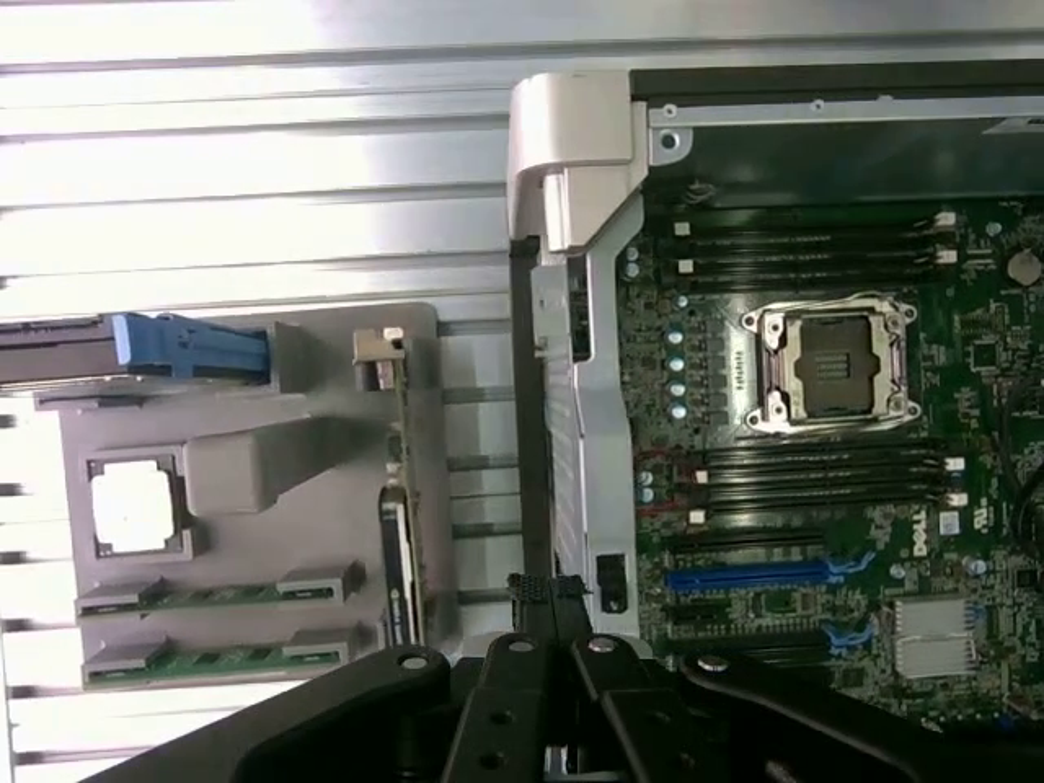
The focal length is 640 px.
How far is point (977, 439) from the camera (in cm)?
36.9
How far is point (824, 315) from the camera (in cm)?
36.1
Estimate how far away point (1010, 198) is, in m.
0.365
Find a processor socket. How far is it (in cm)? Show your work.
Pixel: (836, 351)
Edge pixels: (761, 367), (904, 360)
Size in the image = sqrt((904 - 761)**2 + (367 - 360)**2) = 143 px
Actual size ~ 8.4 cm
Distance from the camera = focal length * actual size / size in the image = 640 * 8.4 / 143 = 37.6 cm
